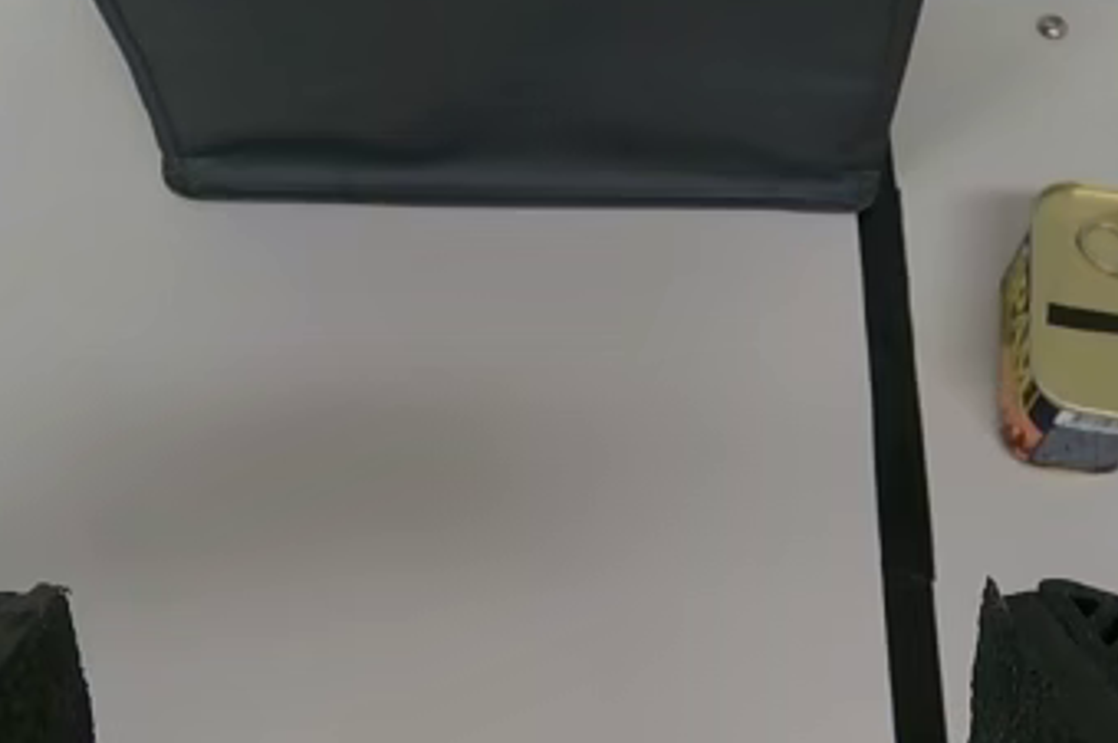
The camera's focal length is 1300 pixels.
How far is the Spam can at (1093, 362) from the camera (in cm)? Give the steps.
Actual size ≈ 10.9 cm
Edge pixels: (1093, 189), (1093, 471)
Apparent size = 471 − 189 = 282 px
Distance = focal length × actual size ÷ apparent size = 1300 × 10.9 ÷ 282 = 50.2 cm
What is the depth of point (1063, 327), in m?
0.463
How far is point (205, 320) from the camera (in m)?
0.510
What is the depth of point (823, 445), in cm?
49.3
